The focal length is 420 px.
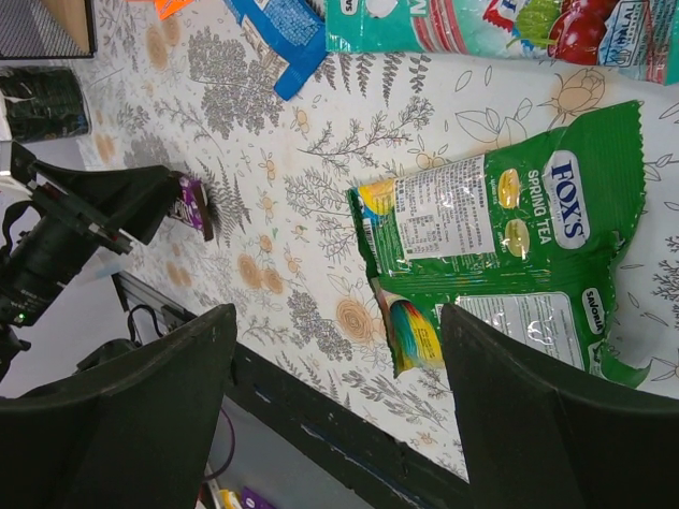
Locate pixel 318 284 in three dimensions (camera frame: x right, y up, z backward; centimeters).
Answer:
(-1.8, -2.5, -36.4)

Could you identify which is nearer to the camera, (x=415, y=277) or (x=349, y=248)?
(x=415, y=277)

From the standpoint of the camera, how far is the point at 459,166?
8.54 inches

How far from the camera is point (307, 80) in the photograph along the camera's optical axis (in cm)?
28.7

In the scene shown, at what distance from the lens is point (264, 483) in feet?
2.171

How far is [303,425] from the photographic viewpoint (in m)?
0.487

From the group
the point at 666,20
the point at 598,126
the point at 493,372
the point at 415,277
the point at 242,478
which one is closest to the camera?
the point at 493,372

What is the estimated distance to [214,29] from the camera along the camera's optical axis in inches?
13.34

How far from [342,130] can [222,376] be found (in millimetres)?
198

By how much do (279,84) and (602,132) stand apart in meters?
0.205

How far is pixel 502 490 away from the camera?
91 millimetres

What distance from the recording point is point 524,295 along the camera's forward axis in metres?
0.203

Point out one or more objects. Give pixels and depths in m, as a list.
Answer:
- green bag (513, 227): 0.198 m

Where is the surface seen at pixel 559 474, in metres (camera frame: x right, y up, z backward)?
(0.036, -0.036, -0.068)

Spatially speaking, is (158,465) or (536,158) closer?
(158,465)

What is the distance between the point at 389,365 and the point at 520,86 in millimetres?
223

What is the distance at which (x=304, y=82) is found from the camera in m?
0.289

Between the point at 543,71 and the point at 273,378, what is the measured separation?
0.420 meters
